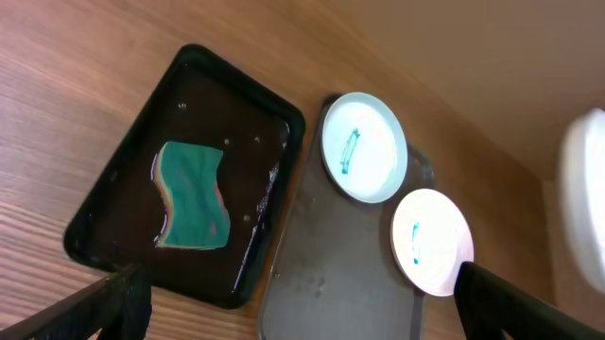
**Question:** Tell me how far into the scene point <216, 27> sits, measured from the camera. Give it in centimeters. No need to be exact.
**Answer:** It's roughly 44 centimeters from the lens.

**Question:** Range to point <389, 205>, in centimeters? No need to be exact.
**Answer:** Somewhere near 54 centimeters.

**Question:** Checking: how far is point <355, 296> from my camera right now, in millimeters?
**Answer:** Looks like 455 millimeters.

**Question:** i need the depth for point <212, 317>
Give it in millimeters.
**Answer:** About 344 millimeters.

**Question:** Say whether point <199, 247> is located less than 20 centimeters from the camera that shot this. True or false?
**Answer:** False

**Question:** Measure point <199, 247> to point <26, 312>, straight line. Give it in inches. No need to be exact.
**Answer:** It comes to 6 inches.

